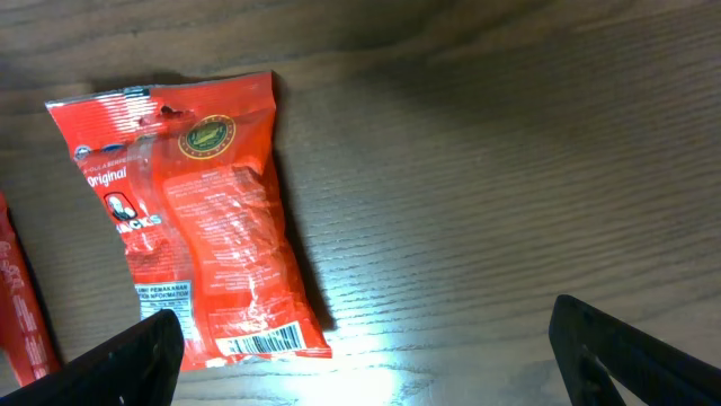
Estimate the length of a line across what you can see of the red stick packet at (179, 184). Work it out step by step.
True size ≈ 15.2 cm
Endpoints: (158, 86), (218, 366)
Apparent size = √((218 - 158)² + (366 - 86)²) = 286 px
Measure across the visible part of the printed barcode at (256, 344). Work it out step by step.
True size ≈ 4.3 cm
Endpoints: (222, 352), (301, 334)
Apparent size = √((301 - 222)² + (352 - 334)²) = 81 px
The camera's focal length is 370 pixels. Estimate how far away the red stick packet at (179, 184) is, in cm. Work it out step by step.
Distance from the camera = focal length × true size / apparent size = 370 × 15.2 / 286 = 19.7 cm
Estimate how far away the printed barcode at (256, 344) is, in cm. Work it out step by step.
Distance from the camera = focal length × true size / apparent size = 370 × 4.3 / 81 = 19.6 cm
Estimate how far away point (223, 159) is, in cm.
17.6
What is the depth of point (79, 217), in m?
0.22
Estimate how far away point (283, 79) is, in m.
0.20
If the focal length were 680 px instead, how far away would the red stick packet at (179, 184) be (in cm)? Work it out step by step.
Distance from the camera = focal length × true size / apparent size = 680 × 15.2 / 286 = 36.1 cm
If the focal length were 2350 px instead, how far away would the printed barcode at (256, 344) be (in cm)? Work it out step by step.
Distance from the camera = focal length × true size / apparent size = 2350 × 4.3 / 81 = 124.8 cm
